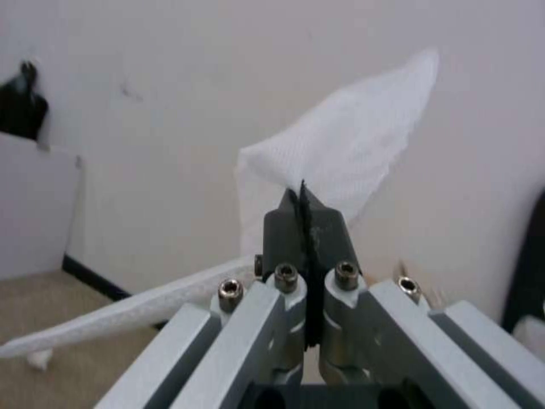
Prompt: What depth does the camera see the surface at [455, 100] at in cm? Digits only.
Response: 82.4

Prompt: depth from camera for the surface at [444, 170]
I need it in cm. Digits only.
Response: 84.1

Prompt: I want to know how far the surface at [219, 176] is from the camera. I need it in cm. Digits only.
Response: 103.4

Prompt: which of the surface at [375, 207] and the surface at [132, 226] does the camera see from farther away
Response: surface at [132, 226]

Prompt: What's the camera depth reading for the surface at [474, 134] in cm? Digits only.
Response: 81.5

Prompt: Estimate depth: the surface at [26, 110]. I need it in cm. Digits only.
Response: 123.0

Prompt: Estimate how far the surface at [474, 134] lies from the surface at [132, 226] in the physical scene. I need it in cm. Digits only.
Response: 123.6

